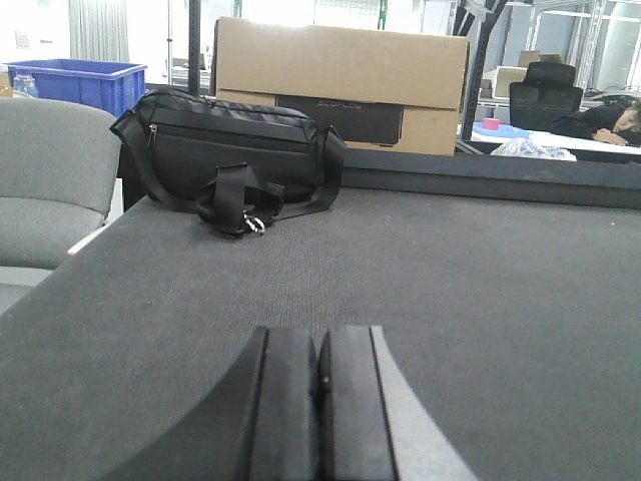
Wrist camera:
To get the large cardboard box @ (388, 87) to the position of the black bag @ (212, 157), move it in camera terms 28.8 cm to the left, 14.3 cm down and 14.1 cm back.
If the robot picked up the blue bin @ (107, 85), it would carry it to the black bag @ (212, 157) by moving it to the right in the frame.
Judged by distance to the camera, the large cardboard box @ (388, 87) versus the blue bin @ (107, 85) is closer.
